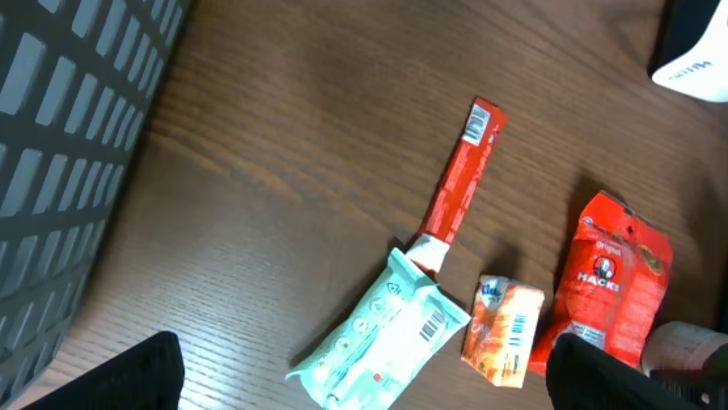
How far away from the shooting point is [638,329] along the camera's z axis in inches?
13.87

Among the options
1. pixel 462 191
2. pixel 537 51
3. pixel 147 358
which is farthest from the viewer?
pixel 537 51

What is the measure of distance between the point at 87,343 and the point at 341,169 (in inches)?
9.06

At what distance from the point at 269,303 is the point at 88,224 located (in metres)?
0.139

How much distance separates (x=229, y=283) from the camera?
1.072ft

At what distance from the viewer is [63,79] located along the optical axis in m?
0.159

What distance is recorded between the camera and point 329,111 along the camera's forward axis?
339 millimetres

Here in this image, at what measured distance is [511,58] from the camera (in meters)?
0.365

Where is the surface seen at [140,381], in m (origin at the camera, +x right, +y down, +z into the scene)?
(-0.044, 0.035, 0.082)

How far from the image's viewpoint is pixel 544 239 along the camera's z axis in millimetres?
369

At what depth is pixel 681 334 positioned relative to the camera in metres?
0.367

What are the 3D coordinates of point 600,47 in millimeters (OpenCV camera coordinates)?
(211, -141, 379)

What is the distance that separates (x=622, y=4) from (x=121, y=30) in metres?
0.407

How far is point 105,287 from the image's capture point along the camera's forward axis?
312 mm

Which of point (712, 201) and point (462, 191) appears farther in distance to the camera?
point (712, 201)

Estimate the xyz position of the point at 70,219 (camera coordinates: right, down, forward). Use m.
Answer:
(-0.148, 0.007, 0.211)

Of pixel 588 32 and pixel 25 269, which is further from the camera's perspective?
pixel 588 32

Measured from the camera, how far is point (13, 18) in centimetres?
12.3

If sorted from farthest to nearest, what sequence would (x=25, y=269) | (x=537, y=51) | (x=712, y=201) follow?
(x=712, y=201)
(x=537, y=51)
(x=25, y=269)

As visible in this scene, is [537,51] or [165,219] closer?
[165,219]

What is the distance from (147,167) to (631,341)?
1.351 ft

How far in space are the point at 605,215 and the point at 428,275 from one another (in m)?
0.153

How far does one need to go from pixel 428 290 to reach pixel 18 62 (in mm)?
278
